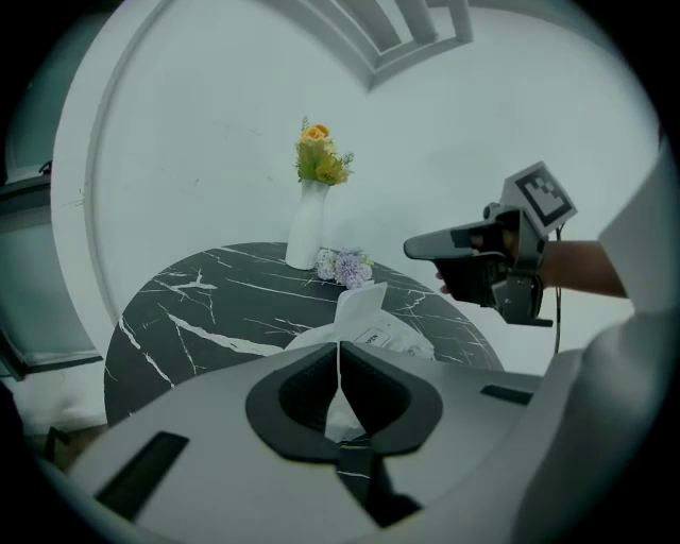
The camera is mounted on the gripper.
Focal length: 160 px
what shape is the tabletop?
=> the tabletop looks round.
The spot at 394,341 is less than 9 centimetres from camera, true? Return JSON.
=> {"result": false}
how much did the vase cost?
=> i can't tell the vase's price from a photo.
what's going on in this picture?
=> a gripper is in front of a dark marble-patterned table with a white vase of flowers, some purple blooms and a white packet-like item on it, while someone's arm holds another device on the right.
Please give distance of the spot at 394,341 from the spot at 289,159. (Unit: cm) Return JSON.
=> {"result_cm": 65.7}
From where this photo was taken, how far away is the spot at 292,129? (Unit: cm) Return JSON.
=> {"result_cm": 46.5}
